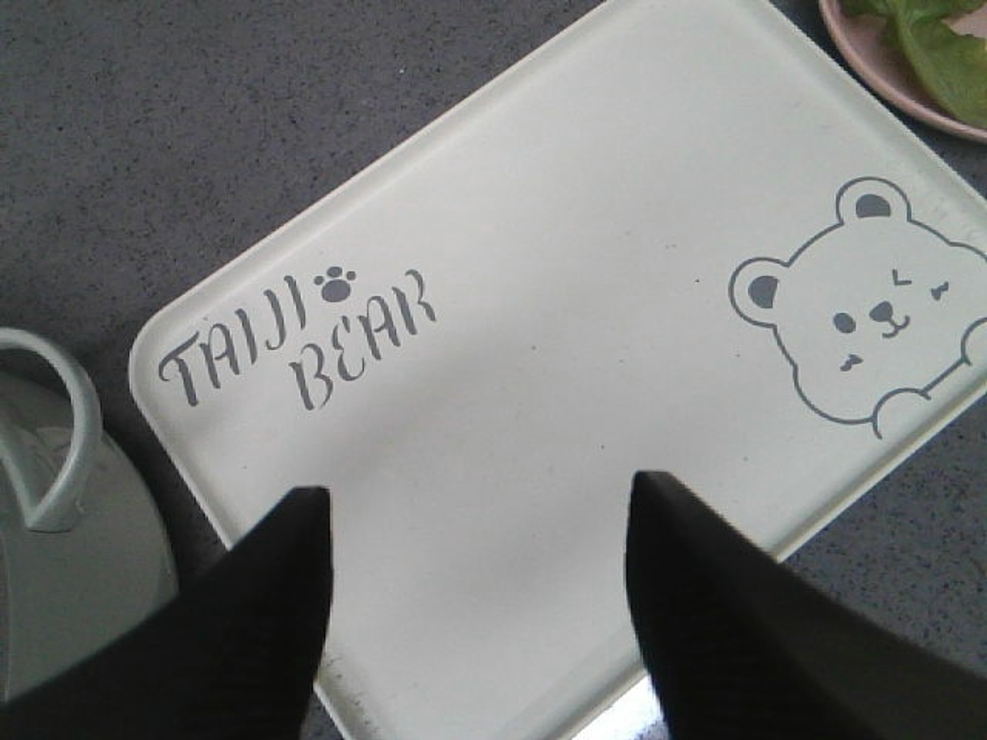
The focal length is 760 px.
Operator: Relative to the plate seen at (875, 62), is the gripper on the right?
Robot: no
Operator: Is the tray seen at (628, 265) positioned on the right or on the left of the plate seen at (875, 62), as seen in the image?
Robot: left
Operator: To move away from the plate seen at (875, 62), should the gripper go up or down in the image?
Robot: down
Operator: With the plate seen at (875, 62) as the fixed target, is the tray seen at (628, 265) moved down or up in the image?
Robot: up
